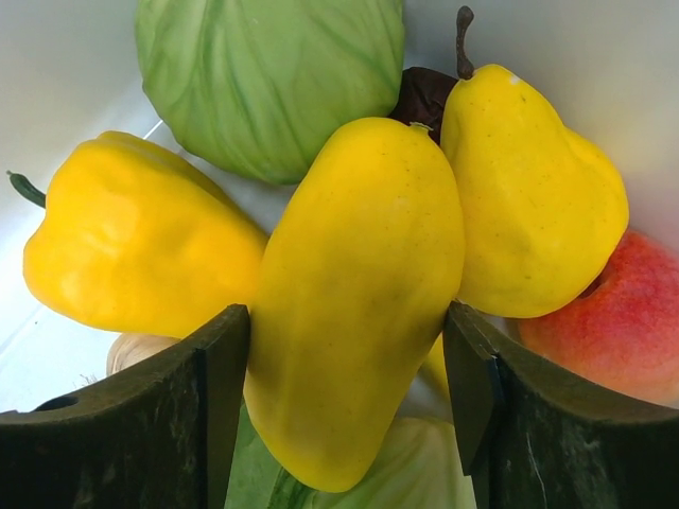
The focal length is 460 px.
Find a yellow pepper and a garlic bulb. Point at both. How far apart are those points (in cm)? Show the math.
Yellow pepper: at (143, 249), depth ≈ 15.1 cm
Garlic bulb: at (134, 347), depth ≈ 17.6 cm
Difference in the image plane ≈ 4.0 cm
Depth difference = 17.6 - 15.1 = 2.5 cm
Straight-line distance = sqrt(difference in the image plane^2 + depth difference^2) = sqrt(4.0^2 + 2.5^2) = 4.7 cm
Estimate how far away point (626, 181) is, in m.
0.169
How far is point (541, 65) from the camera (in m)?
0.151
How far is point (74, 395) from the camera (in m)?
0.080
